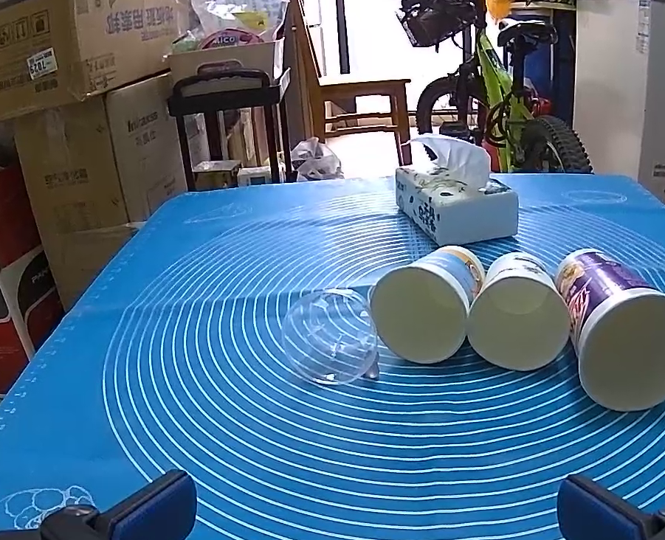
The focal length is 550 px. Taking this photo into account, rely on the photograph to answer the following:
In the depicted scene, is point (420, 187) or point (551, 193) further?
point (551, 193)

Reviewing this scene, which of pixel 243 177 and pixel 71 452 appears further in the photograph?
pixel 243 177

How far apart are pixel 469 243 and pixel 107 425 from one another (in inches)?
14.53

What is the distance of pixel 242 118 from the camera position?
62.83 inches

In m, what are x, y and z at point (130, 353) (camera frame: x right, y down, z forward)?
(-0.162, 0.062, 0.416)

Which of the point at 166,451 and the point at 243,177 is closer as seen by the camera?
the point at 166,451

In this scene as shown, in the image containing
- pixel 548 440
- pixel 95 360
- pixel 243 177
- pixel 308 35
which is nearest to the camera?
pixel 548 440

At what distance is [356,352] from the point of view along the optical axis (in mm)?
388

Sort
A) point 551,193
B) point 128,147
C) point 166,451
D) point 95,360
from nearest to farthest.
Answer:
1. point 166,451
2. point 95,360
3. point 551,193
4. point 128,147

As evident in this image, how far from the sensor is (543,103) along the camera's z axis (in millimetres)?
2069

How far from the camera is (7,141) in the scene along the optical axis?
971 mm

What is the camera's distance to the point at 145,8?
928mm

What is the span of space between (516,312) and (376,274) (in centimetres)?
17.5

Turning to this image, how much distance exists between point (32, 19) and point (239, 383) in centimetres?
74.0

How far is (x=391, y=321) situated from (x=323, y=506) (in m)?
0.14

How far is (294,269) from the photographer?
52.1 cm

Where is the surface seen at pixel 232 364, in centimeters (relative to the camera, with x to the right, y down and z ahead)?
(-7.2, 6.7, 39.1)

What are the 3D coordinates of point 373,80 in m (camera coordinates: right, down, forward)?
(0.142, -0.710, 1.977)

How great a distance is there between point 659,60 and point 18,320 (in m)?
1.67

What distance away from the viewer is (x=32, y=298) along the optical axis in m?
1.04

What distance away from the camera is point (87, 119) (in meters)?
0.88

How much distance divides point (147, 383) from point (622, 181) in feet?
2.19

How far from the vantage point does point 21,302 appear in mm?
1021
